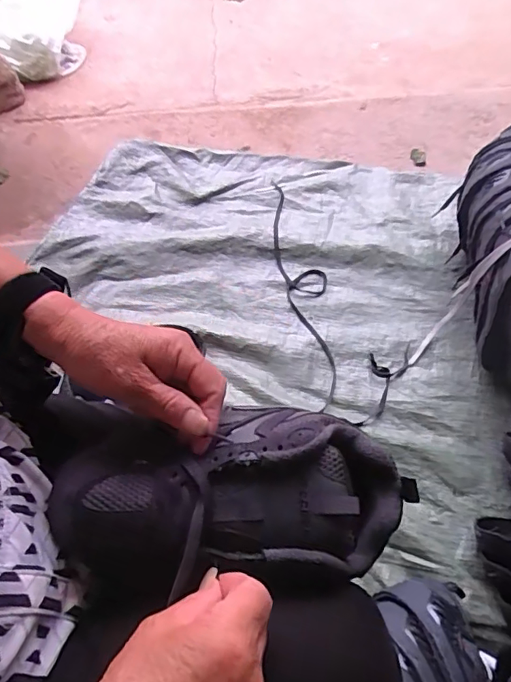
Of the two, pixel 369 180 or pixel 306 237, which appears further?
pixel 369 180

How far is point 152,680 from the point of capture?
23.6 cm

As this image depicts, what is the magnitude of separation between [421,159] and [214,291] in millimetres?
577

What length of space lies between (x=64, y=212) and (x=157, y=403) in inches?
29.56

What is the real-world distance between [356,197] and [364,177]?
0.06 metres

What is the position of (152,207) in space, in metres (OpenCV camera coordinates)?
(-0.200, -0.258, 0.970)

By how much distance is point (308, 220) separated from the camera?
98.4 cm

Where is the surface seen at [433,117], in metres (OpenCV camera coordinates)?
(0.418, -0.526, 1.197)

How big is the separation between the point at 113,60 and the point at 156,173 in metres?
0.49

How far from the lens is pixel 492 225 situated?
2.579 feet

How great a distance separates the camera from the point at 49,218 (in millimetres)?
973

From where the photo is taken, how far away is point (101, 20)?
134.6cm

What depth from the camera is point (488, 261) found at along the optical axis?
78.0 centimetres

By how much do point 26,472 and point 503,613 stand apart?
0.63 metres

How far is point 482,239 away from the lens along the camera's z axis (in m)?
0.81

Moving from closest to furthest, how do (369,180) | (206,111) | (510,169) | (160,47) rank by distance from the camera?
(510,169) < (369,180) < (206,111) < (160,47)

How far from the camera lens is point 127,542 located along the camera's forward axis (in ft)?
1.09

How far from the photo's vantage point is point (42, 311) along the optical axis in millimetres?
333

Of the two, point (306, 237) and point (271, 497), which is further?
point (306, 237)

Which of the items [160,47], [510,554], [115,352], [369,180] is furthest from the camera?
[160,47]

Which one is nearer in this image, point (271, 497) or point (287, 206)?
point (271, 497)

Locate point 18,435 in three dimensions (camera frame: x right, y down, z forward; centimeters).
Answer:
(-16.8, 6.6, 35.7)

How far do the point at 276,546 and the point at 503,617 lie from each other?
0.51m
